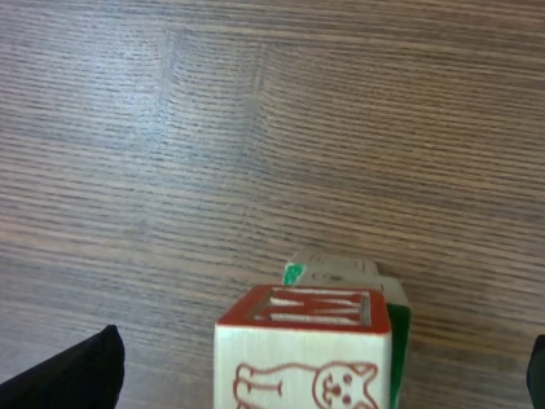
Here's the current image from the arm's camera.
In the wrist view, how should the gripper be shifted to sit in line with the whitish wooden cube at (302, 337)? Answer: Slide 0.004 m to the left and 0.018 m up.
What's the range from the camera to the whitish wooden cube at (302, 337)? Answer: Around 0.075 m.
